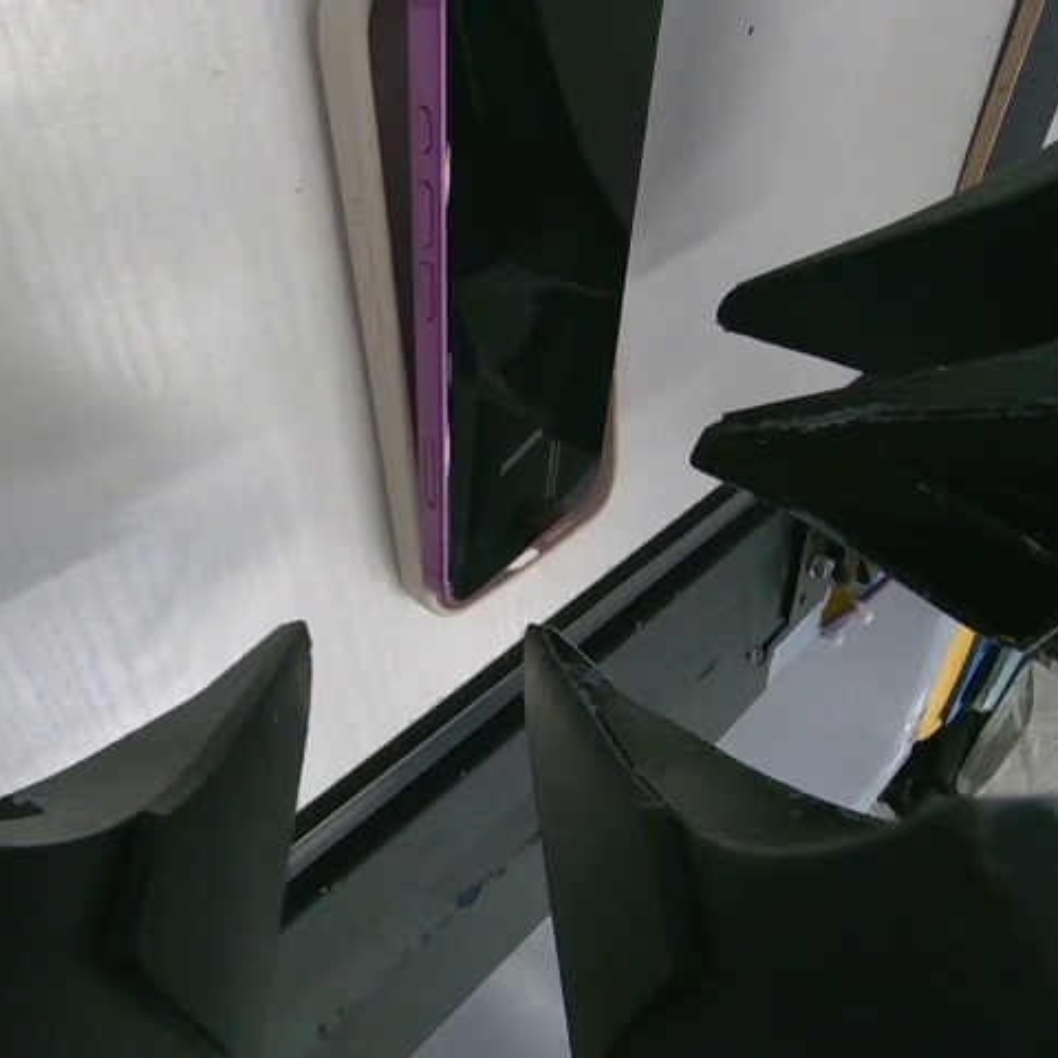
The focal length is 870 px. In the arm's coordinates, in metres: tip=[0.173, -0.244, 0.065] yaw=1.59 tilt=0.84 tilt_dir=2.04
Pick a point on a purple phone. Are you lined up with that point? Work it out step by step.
Purple phone: pixel (510, 100)
Where the gripper would land if lowered vertically: (245, 536)
Gap right in the picture ≈ 0.052 m
Gap up in the picture ≈ 0.079 m
Picture right, in the arm's axes = (cos(yaw), sin(yaw)) = (cos(1.59), sin(1.59)) = (-0.019, 1.000)
Picture up, in the arm's axes = (-sin(yaw), cos(yaw)) = (-1.000, -0.019)
Move = gap right * picture right + gap up * picture up = 0.052 * (-0.019, 1.000) + 0.079 * (-1.000, -0.019) = (-0.080, 0.050) m
New position = tip + move = (0.173, -0.244) + (-0.080, 0.050) = (0.093, -0.194) m
Length of the move = sqrt((-0.080)^2 + 0.050^2) = 0.094 m
Lined up (within 0.02 m)? 0.094 >= 0.02, so no
